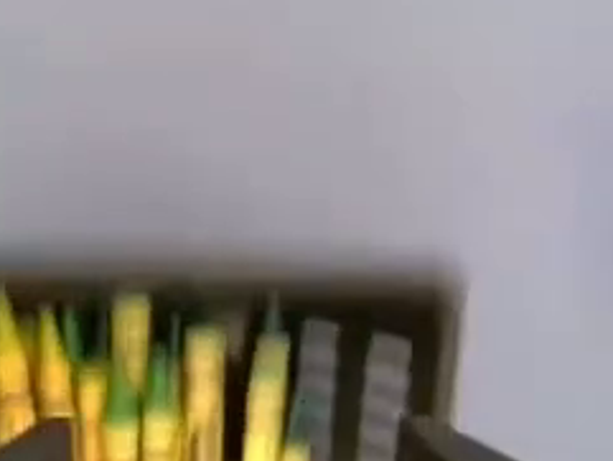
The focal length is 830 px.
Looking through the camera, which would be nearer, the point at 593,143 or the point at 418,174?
the point at 418,174

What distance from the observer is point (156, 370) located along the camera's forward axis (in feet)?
0.537

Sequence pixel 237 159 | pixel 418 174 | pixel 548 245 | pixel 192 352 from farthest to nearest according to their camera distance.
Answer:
1. pixel 548 245
2. pixel 418 174
3. pixel 237 159
4. pixel 192 352

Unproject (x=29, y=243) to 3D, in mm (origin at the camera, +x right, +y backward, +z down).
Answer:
(-63, -181, 3)

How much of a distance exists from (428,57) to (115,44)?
8.1cm

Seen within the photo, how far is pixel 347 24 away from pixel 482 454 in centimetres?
14.3

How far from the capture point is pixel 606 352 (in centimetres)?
25.8

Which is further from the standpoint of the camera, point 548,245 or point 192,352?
point 548,245

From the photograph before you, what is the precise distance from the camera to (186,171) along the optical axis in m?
0.197

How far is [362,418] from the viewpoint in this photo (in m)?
0.196

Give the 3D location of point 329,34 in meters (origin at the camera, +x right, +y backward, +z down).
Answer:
(0.004, -0.210, -0.047)

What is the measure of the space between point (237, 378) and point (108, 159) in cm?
5.8

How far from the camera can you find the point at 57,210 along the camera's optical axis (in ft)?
0.602

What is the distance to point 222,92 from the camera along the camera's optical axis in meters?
0.199

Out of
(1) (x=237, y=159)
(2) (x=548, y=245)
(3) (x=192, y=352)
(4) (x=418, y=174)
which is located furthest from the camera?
(2) (x=548, y=245)

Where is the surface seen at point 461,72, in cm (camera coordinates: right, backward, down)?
(3.9, -22.8, -4.0)

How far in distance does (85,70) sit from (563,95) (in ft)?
0.431

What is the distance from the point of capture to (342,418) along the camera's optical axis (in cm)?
19.4

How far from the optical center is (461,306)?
9.21 inches

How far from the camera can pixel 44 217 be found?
0.182 meters

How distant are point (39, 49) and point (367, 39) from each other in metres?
0.081

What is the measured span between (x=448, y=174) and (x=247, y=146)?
0.188ft

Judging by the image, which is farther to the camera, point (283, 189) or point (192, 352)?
point (283, 189)
